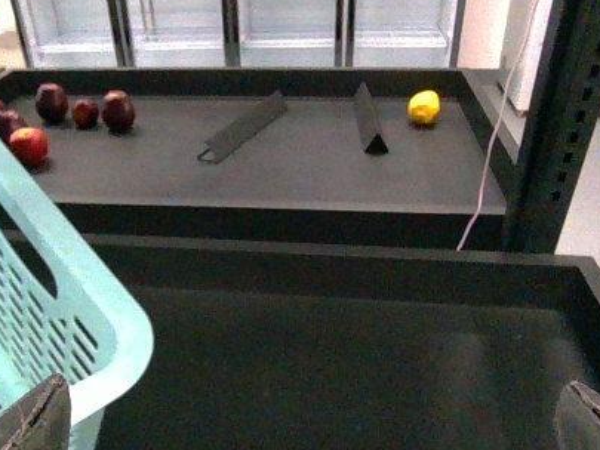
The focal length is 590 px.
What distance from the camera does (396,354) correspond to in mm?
716

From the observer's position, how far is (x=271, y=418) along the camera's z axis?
2.037 ft

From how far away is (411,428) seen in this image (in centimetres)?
61.6

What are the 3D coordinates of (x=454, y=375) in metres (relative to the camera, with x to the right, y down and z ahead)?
(0.179, 0.176, 0.689)

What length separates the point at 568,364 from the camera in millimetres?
708

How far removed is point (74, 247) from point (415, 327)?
530 millimetres

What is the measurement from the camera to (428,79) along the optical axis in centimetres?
149.7

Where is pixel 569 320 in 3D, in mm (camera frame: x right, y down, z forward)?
(345, 124, 769)

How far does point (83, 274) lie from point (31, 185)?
0.240 feet

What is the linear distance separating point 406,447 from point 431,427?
43 mm

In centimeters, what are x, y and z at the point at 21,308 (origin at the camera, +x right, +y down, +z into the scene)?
(-18.9, 5.7, 38.5)

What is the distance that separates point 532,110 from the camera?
2.510 ft

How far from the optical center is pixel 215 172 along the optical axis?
1.105 metres

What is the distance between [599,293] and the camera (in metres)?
0.723

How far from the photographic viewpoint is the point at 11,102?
4.756 ft
